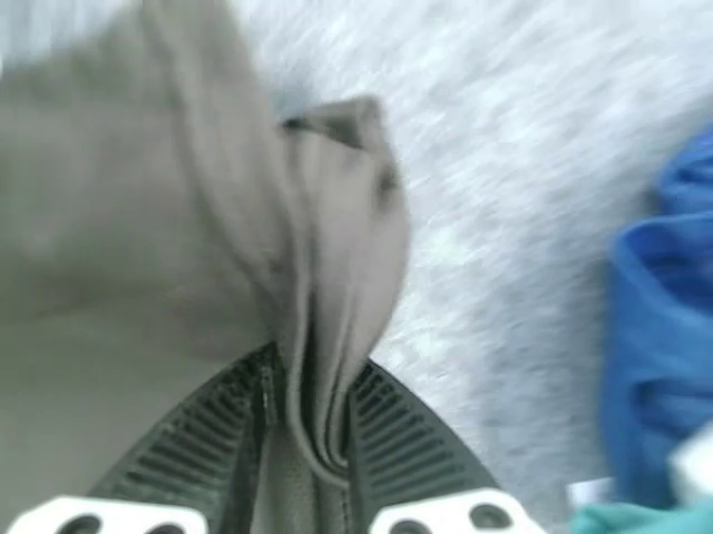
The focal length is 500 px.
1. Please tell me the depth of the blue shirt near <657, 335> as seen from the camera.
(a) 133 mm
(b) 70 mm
a
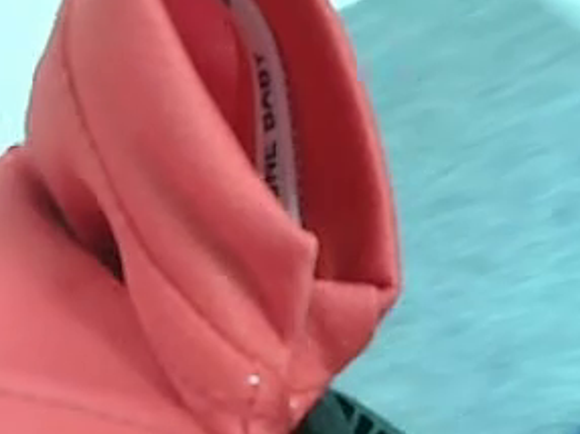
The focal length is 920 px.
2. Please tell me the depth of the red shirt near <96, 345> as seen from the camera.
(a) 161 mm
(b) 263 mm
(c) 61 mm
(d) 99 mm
d
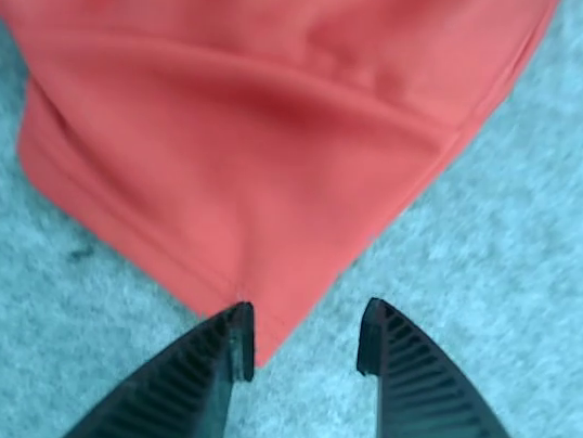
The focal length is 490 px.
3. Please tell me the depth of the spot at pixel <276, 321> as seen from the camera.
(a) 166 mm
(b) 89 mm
a
